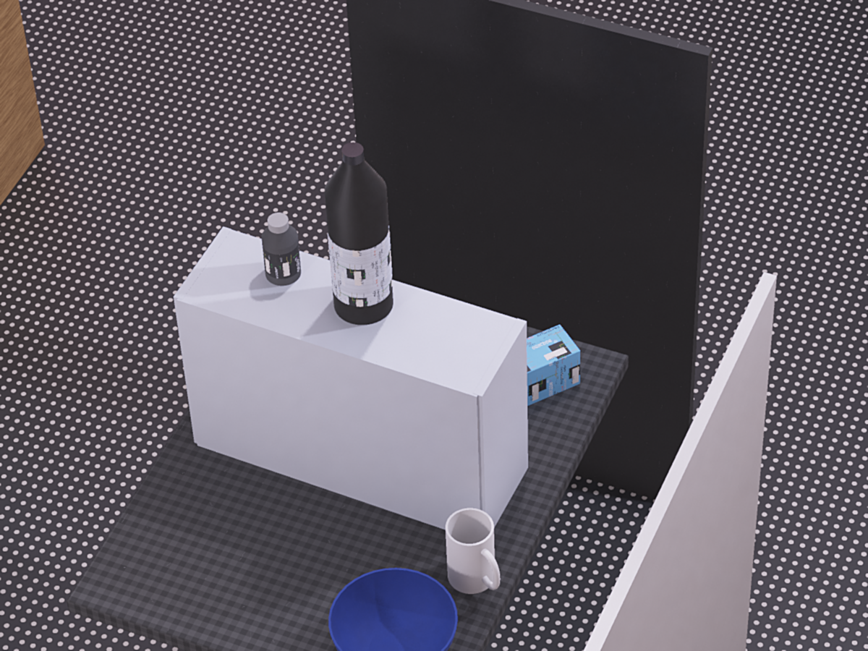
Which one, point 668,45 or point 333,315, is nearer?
point 333,315

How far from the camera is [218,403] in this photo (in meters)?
4.320

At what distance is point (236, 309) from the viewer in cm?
416.5

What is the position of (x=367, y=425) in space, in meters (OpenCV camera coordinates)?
(-0.099, 0.148, 4.195)

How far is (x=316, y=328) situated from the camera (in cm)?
413.3

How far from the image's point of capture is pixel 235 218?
228.68 inches

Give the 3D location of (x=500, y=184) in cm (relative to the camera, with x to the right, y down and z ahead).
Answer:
(11.4, -24.1, 483.4)

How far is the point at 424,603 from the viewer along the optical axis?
13.655 feet

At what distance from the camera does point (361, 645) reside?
4.142 metres

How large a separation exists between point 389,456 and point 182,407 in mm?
1306

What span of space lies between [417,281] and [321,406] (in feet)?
3.039

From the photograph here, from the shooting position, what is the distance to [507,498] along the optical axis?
14.157 feet

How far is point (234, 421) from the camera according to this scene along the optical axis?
14.221 ft

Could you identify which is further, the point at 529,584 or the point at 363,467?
the point at 529,584

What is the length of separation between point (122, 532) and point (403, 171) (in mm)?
935

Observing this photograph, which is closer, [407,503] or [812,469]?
[407,503]

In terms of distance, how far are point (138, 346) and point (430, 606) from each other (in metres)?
1.575
